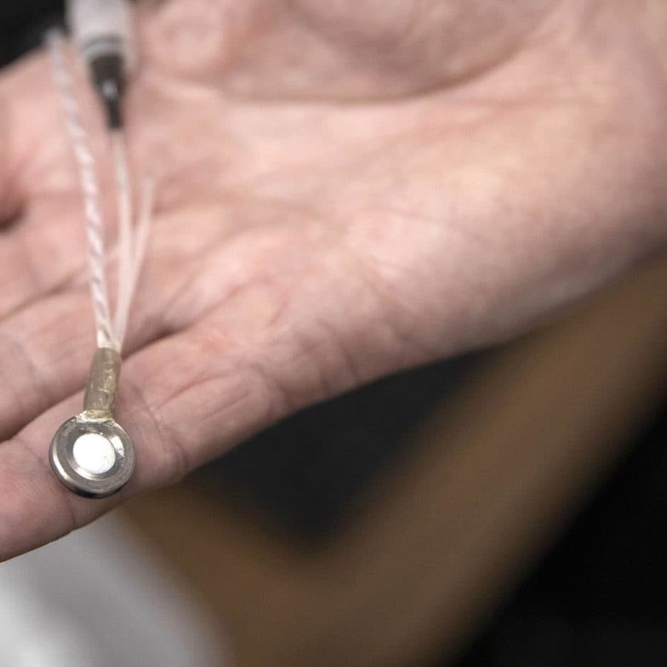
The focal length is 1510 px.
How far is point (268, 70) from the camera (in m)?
0.293
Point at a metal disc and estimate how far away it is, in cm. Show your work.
Location: (92, 456)
Edge pixels: (54, 434), (129, 478)
Size in the image = √((129 - 54)² + (478 - 434)²) = 87 px
Real size ≈ 1.3 cm
Distance = focal length · real size / size in the image = 1510 · 1.3 / 87 = 22.6 cm
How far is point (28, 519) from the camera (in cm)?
21.7
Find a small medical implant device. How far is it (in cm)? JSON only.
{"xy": [107, 70], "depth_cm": 28.2}
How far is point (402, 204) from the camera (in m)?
0.265
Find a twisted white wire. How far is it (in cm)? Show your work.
Location: (85, 187)
Edge pixels: (55, 28), (113, 348)
Size in the image = √((113 - 55)² + (348 - 28)²) = 325 px
Real size ≈ 5.8 cm
Distance = focal length · real size / size in the image = 1510 · 5.8 / 325 = 26.9 cm
